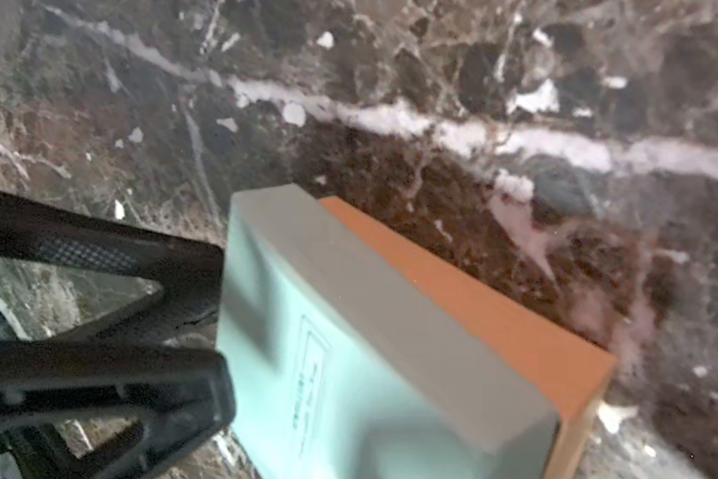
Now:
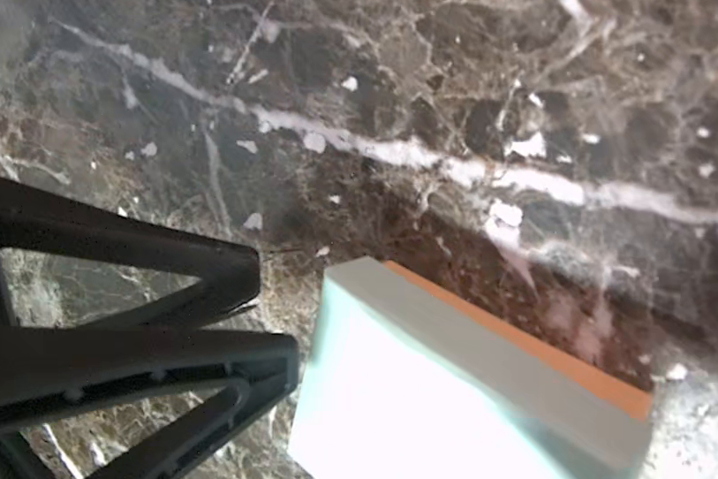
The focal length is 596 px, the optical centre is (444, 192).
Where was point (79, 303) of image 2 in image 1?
[93, 302]
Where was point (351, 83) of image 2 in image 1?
[327, 39]
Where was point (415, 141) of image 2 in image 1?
[402, 104]
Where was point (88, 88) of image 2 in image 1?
[75, 74]
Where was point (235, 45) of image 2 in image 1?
[204, 9]
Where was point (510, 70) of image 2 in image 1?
[508, 1]
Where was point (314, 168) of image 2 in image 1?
[296, 144]
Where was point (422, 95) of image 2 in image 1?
[406, 45]
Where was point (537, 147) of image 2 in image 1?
[547, 99]
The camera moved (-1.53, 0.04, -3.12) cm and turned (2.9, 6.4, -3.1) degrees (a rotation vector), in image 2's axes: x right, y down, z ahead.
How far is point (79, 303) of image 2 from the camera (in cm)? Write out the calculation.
Match in image 1: (93, 302)
Lens distortion: small, but non-square pixels can throw off triangulation
Depth ~ 24.6 cm
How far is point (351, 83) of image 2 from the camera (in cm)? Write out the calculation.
Match in image 1: (327, 39)
Lens distortion: small, but non-square pixels can throw off triangulation
Depth ~ 17.0 cm
